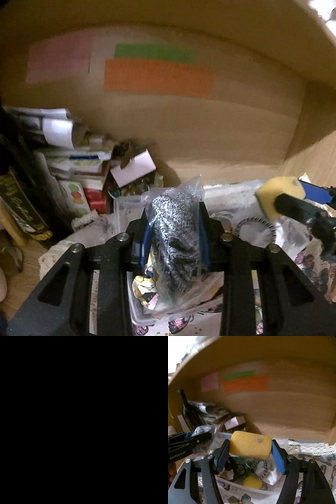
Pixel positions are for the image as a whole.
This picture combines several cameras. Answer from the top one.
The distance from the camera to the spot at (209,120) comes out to 31.7 centimetres.
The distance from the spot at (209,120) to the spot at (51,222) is 34.1 centimetres.
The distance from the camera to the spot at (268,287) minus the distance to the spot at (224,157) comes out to -33.3 centimetres.
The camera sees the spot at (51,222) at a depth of 16.7 centimetres.
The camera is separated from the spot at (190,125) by 31.6 centimetres.
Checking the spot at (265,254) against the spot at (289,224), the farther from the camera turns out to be the spot at (289,224).
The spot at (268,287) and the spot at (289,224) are 20.7 centimetres apart.
